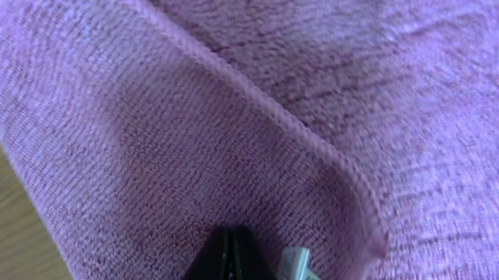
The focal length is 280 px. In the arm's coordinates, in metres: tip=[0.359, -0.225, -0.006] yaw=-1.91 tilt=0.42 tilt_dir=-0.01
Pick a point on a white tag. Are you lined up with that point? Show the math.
White tag: at (303, 273)
Spot straight below the gripper: (227, 238)
Error right in the picture ~ 0.026 m
Error up in the picture ~ -0.010 m
Picture right, in the arm's axes = (cos(yaw), sin(yaw)) = (cos(-1.91), sin(-1.91)) = (-0.333, -0.943)
Picture up, in the arm's axes = (-sin(yaw), cos(yaw)) = (0.943, -0.333)
Move = error right * picture right + error up * picture up = 0.026 * (-0.333, -0.943) + (-0.010) * (0.943, -0.333) = (-0.018, -0.021) m
Goal = tip + move = (0.359, -0.225) + (-0.018, -0.021) = (0.341, -0.246) m
Distance to move = sqrt((-0.018)**2 + (-0.021)**2) = 0.028 m
Lined up (within 0.02 m)? 0.028 >= 0.02, so no
